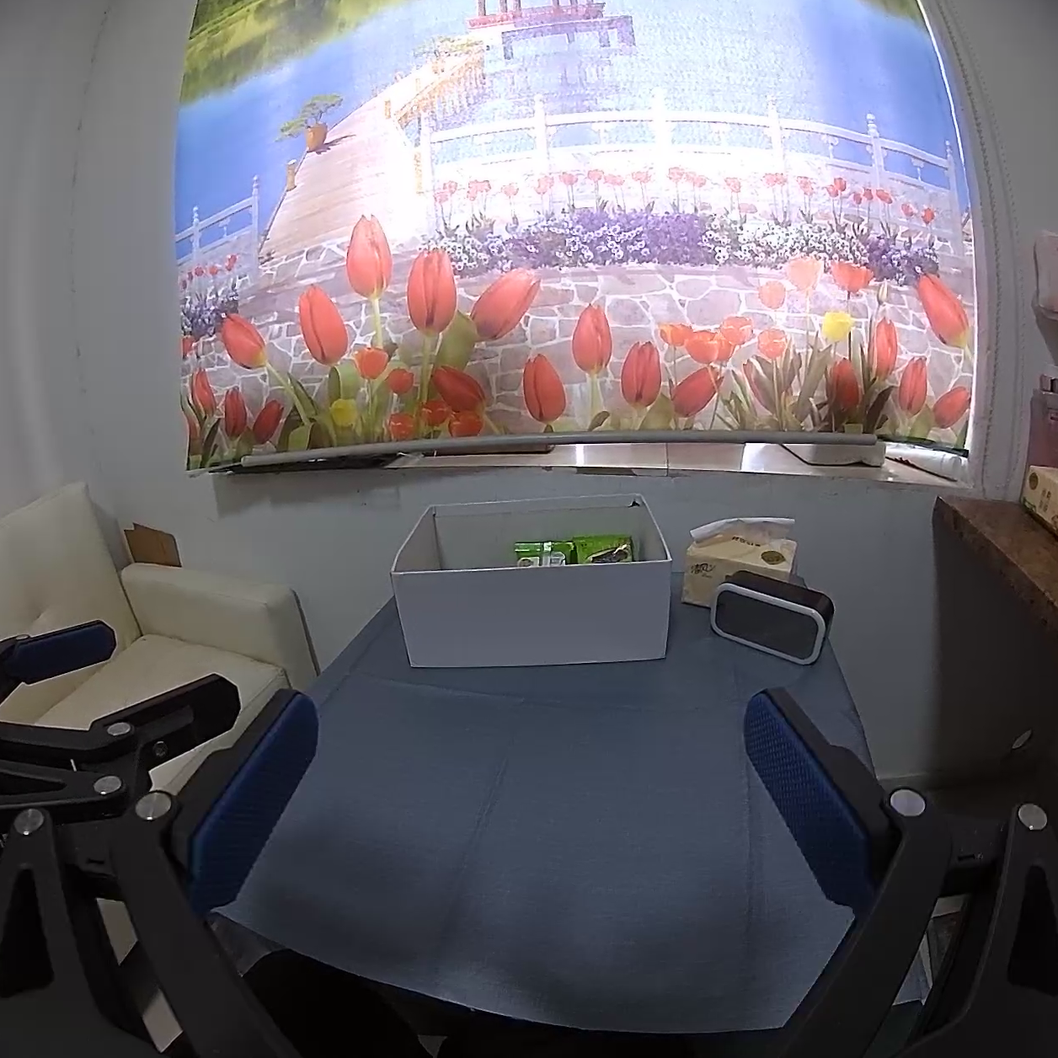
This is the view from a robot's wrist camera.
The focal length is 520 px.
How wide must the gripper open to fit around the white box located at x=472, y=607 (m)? 0.279m.
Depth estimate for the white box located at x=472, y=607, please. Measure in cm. 52.1cm.
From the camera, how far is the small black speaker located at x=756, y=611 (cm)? 52.1cm.
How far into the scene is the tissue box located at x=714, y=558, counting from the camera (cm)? 58.9cm.
